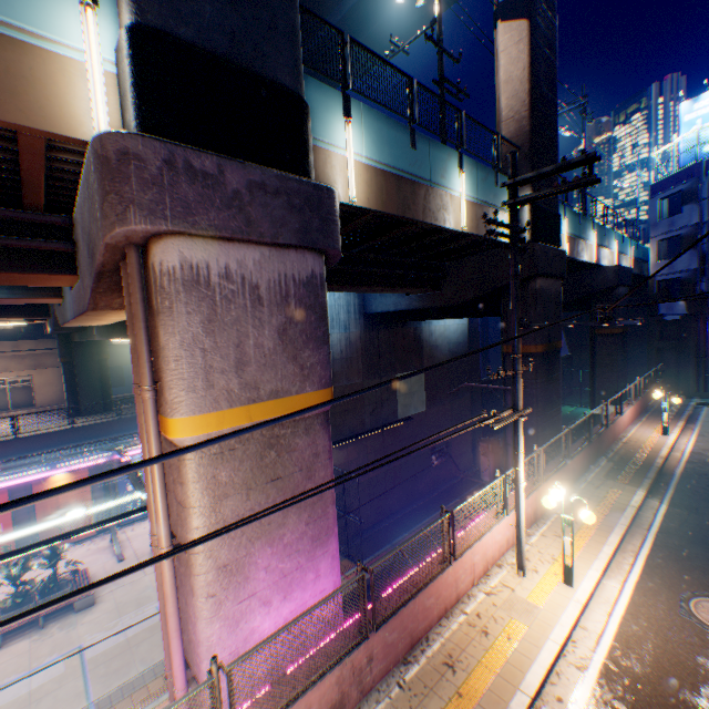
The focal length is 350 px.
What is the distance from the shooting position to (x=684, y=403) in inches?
908

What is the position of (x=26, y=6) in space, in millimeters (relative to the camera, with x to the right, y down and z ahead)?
(-4398, -4665, 4746)

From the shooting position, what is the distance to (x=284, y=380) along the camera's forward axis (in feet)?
22.0

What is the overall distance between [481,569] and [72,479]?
78.9 feet

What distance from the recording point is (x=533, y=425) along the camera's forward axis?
15.2m

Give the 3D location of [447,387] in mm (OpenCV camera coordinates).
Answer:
(7115, 2514, 27266)

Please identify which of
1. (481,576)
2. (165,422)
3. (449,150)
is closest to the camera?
(165,422)

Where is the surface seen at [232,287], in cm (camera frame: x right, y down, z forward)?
(-207, -113, 599)

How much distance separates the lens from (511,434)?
47.1ft

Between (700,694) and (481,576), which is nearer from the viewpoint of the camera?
(700,694)

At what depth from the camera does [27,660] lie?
45.8ft

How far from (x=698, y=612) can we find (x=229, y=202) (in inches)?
495

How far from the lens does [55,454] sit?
17891mm

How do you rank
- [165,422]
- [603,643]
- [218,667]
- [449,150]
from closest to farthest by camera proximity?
[218,667] < [165,422] < [603,643] < [449,150]

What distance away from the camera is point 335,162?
8.34 metres

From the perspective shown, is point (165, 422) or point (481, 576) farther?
point (481, 576)

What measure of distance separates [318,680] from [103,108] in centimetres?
911

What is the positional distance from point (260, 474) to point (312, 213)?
5072mm

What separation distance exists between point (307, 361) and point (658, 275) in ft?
104

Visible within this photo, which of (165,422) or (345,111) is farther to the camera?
(345,111)

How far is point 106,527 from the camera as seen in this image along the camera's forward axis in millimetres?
22859

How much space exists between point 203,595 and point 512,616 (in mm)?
6318

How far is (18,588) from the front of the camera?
620 inches
